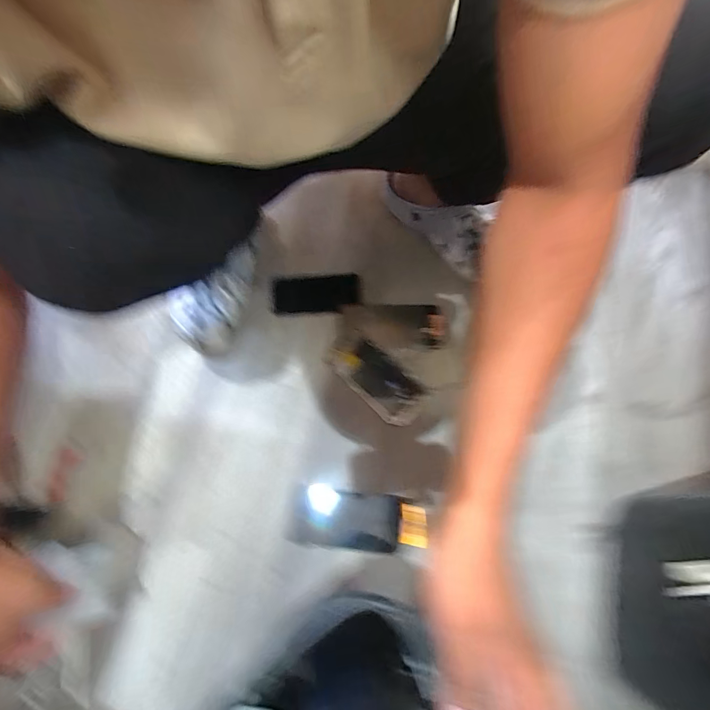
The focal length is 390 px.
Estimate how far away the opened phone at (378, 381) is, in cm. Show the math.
Edge pixels: (339, 345), (414, 418)
Physical size across the view ≈ 16.2 cm
Size in the image = √((414 - 339)² + (418 - 345)²) = 105 px
Distance from the camera = focal length · physical size / size in the image = 390 · 16.2 / 105 = 60.2 cm
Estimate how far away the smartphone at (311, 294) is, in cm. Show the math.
Edge pixels: (272, 296), (361, 292)
Physical size across the view ≈ 14.8 cm
Size in the image = √((361 - 272)² + (296 - 292)²) = 89 px
Distance from the camera = focal length · physical size / size in the image = 390 · 14.8 / 89 = 64.9 cm
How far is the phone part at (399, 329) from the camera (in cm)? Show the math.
Edge pixels: (339, 325), (447, 327)
Physical size across the view ≈ 17.2 cm
Size in the image = √((447 - 339)² + (327 - 325)²) = 108 px
Distance from the camera = focal length · physical size / size in the image = 390 · 17.2 / 108 = 62.1 cm
